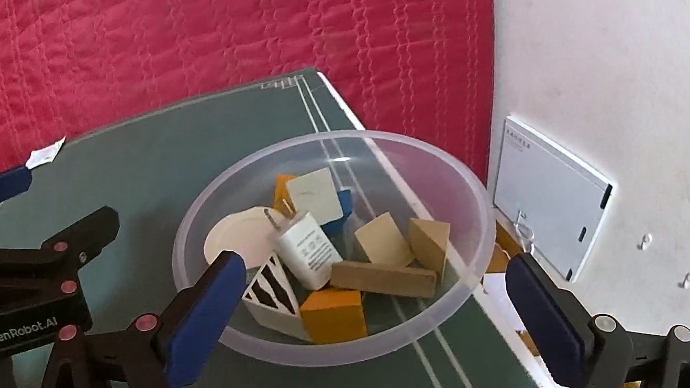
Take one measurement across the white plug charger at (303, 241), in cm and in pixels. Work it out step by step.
Real size ~ 3.1 cm
Edge pixels: (280, 258), (322, 229)
Size in pixels = sqrt((322 - 280)**2 + (258 - 229)**2) = 51 px
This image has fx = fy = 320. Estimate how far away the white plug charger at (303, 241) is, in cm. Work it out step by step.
Distance from the camera = focal length * real size / size in pixels = 320 * 3.1 / 51 = 19.5 cm
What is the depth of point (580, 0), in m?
0.527
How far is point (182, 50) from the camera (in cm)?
58.3
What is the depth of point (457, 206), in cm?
24.6
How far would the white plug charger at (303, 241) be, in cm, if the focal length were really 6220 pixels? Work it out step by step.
Distance from the camera = focal length * real size / size in pixels = 6220 * 3.1 / 51 = 378.1 cm
